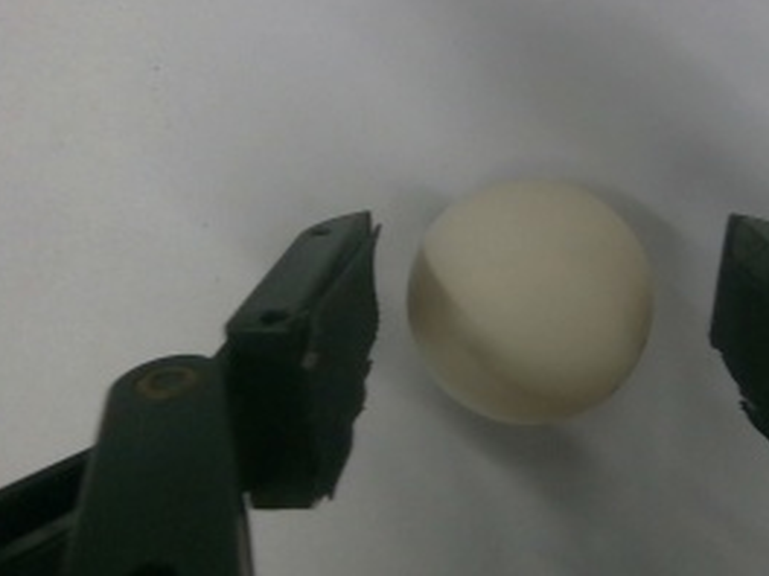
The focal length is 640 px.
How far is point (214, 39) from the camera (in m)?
0.125
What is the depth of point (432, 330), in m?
0.096
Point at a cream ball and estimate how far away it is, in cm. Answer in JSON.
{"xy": [531, 301], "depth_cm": 8.9}
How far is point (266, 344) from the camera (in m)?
0.066
